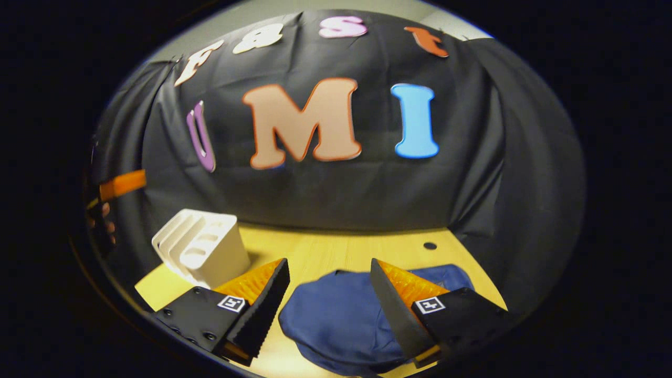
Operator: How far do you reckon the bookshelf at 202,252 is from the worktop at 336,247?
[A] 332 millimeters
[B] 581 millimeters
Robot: A
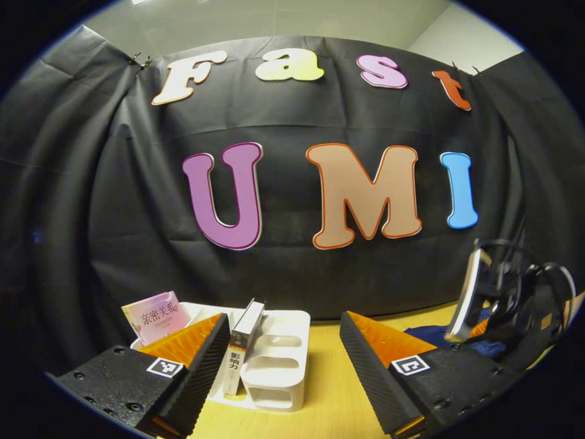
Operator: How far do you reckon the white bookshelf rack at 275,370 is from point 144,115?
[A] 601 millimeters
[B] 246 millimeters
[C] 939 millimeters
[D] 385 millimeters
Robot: C
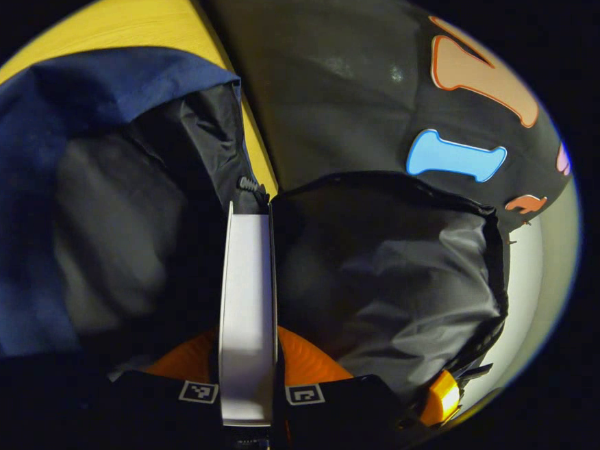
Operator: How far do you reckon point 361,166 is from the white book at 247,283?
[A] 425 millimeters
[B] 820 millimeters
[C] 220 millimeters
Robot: A
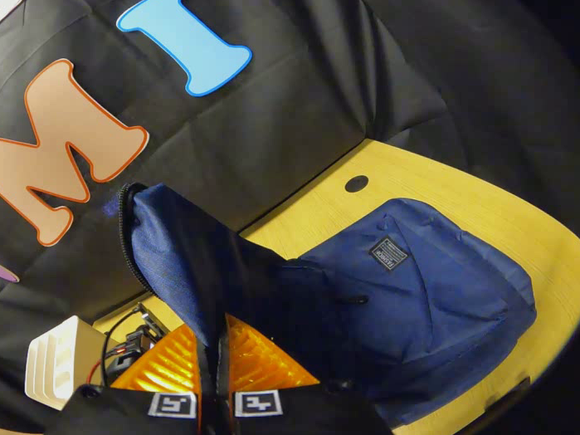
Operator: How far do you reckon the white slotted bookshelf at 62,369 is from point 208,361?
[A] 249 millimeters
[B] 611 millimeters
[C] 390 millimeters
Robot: C
